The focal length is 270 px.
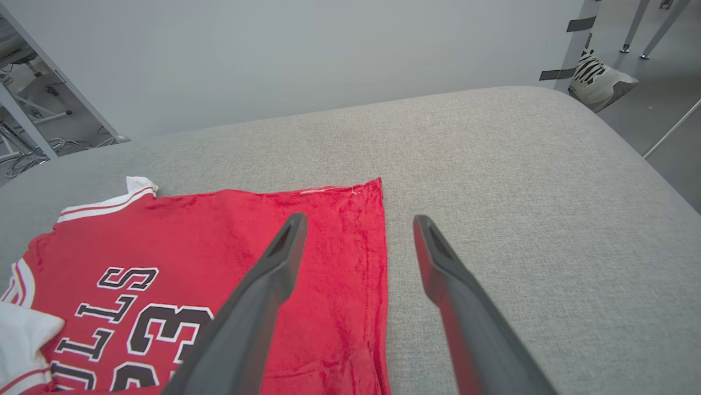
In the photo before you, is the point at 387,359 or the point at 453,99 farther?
the point at 453,99

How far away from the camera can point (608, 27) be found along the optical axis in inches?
50.88

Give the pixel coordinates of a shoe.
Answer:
[600,82]

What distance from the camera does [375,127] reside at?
38.1 cm

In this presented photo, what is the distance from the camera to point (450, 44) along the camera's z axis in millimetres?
528

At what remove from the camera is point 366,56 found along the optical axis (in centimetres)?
56.5

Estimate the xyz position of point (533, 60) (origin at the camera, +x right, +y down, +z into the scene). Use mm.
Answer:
(371, -276, 533)

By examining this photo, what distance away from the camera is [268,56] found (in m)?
0.59

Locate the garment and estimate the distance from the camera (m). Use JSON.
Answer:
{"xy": [230, 241], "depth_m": 0.267}

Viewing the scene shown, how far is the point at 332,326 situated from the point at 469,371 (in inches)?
6.28

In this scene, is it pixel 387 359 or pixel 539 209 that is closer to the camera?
pixel 387 359

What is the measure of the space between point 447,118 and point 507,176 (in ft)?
0.43

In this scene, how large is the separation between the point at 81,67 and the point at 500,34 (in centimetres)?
98.7

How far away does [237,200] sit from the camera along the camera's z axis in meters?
0.29

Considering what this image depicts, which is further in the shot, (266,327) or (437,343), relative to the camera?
(437,343)

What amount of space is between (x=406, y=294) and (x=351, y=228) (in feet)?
0.26

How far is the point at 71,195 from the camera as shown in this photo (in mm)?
393

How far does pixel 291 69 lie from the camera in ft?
1.98

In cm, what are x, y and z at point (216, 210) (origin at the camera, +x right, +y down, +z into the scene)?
(-14.9, 1.6, 29.8)
